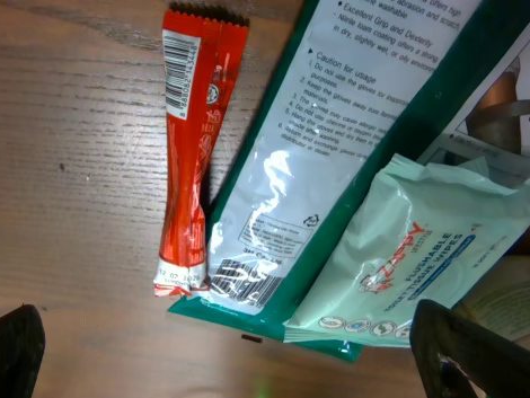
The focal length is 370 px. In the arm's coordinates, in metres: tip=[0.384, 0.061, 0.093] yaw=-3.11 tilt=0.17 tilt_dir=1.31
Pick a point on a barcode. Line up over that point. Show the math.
Barcode: at (182, 45)
Where the gripper would land: (231, 153)
Gap right in the picture ≈ -0.020 m
Gap up in the picture ≈ 0.052 m
Picture right, in the arm's axes = (cos(yaw), sin(yaw)) = (cos(-3.11), sin(-3.11)) = (-1.000, -0.032)
Picture up, in the arm's axes = (-sin(yaw), cos(yaw)) = (0.032, -1.000)
Move = gap right × picture right + gap up × picture up = -0.020 × (-1.000, -0.032) + 0.052 × (0.032, -1.000) = (0.022, -0.051) m
New position = tip + move = (0.384, 0.061) + (0.022, -0.051) = (0.406, 0.010) m
Distance to move = √(0.022² + (-0.051)²) = 0.056 m
Lined up before moving (within 0.02 m)? 0.056 ≥ 0.02, so no
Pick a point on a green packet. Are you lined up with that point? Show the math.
Green packet: at (350, 96)
Where the gripper would land: (231, 153)
Gap right in the picture ≈ 0.048 m
Gap up in the picture ≈ 0.035 m
Picture right, in the arm's axes = (cos(yaw), sin(yaw)) = (cos(-3.11), sin(-3.11)) = (-1.000, -0.032)
Picture up, in the arm's axes = (-sin(yaw), cos(yaw)) = (0.032, -1.000)
Move = gap right × picture right + gap up × picture up = 0.048 × (-1.000, -0.032) + 0.035 × (0.032, -1.000) = (-0.047, -0.037) m
New position = tip + move = (0.384, 0.061) + (-0.047, -0.037) = (0.337, 0.024) m
Distance to move = √((-0.047)² + (-0.037)²) = 0.060 m
Lined up (within 0.02 m)? 0.060 ≥ 0.02, so no
